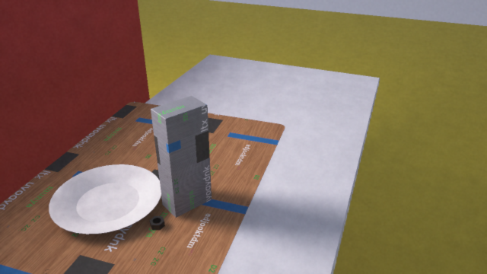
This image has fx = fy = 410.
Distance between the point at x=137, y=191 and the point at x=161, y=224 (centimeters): 10
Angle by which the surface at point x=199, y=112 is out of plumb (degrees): 1
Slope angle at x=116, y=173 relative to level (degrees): 18
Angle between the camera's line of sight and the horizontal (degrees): 31
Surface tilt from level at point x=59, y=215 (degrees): 16
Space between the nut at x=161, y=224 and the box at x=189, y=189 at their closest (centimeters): 2
